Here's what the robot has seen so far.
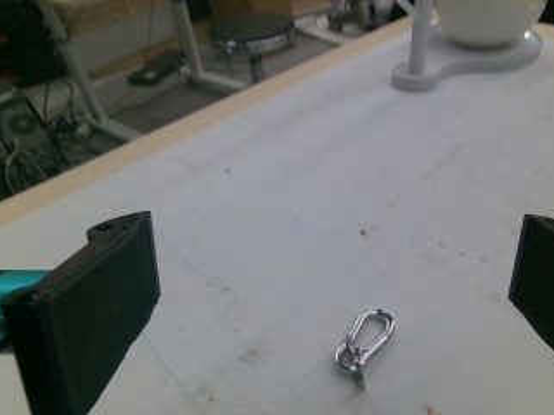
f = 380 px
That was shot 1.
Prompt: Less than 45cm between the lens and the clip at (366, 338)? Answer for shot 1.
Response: Yes

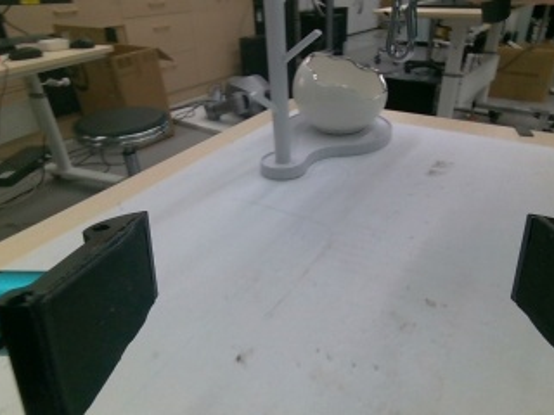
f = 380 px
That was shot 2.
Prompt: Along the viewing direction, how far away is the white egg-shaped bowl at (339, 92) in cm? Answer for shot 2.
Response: 48.2cm

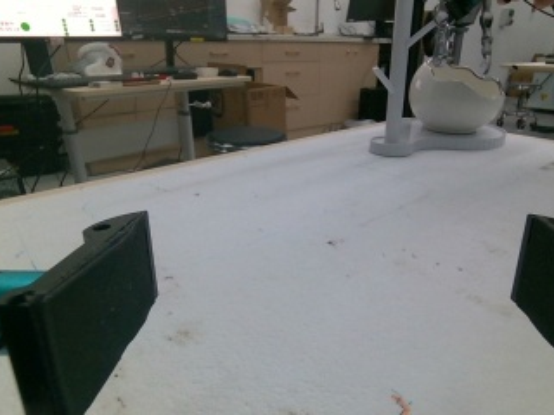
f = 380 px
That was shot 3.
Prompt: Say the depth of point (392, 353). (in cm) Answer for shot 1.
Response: 22.0cm

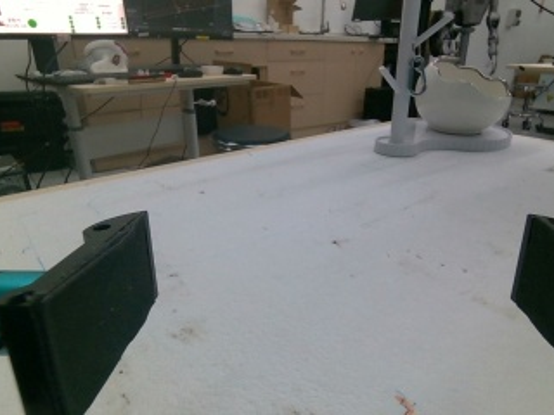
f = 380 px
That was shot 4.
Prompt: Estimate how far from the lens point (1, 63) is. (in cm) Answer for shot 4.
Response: 231.7cm

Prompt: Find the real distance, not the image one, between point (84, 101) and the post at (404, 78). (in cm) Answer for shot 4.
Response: 158.1cm

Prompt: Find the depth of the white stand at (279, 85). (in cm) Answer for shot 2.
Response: 41.8cm

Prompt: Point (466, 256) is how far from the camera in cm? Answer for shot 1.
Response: 26.5cm

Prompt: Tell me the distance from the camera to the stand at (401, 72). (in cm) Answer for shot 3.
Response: 45.8cm

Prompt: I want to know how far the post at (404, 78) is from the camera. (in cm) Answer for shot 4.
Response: 45.9cm

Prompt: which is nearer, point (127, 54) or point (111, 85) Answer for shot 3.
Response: Point (111, 85)

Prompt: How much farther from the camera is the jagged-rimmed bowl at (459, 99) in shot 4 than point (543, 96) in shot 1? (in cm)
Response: 8.1cm

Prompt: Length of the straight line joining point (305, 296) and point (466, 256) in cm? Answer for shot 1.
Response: 12.1cm

